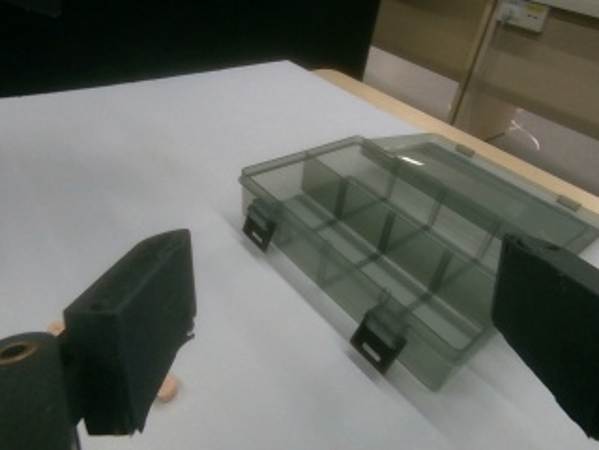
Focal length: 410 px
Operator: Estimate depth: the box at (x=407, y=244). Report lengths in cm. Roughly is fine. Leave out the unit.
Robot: 29
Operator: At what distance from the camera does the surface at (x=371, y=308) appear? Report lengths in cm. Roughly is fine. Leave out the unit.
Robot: 24
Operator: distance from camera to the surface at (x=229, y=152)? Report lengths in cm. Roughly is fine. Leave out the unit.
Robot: 41
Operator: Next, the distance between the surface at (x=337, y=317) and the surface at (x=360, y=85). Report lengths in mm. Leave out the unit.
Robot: 502
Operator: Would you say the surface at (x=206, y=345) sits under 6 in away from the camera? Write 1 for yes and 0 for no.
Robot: 0
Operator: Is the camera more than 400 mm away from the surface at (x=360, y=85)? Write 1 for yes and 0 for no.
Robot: 1
